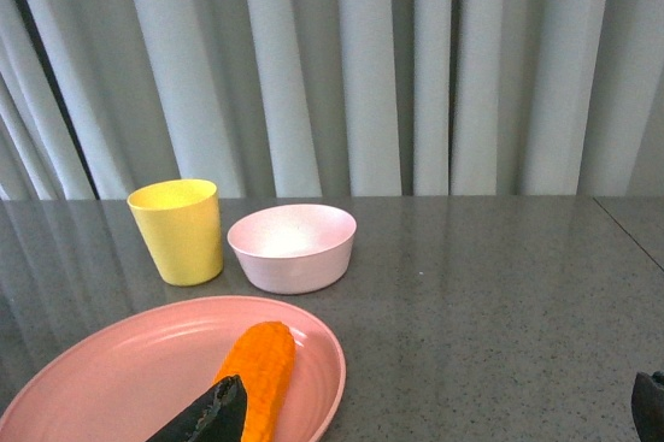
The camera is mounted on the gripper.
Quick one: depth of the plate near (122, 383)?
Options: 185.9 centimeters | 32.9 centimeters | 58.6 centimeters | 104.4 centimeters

32.9 centimeters

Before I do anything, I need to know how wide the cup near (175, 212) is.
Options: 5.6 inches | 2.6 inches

2.6 inches

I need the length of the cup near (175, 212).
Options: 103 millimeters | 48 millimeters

103 millimeters

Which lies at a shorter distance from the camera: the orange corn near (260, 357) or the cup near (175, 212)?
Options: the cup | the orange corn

the orange corn

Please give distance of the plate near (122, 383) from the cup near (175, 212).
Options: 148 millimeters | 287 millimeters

148 millimeters

